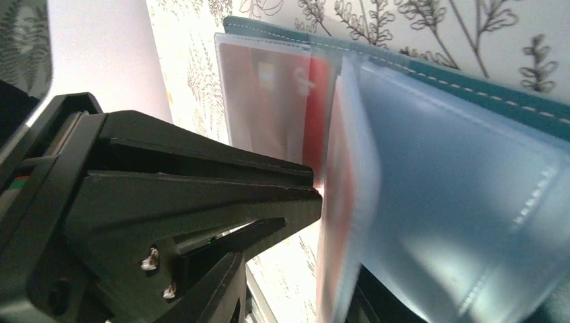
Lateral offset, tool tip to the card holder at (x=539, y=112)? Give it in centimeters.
right 4.8
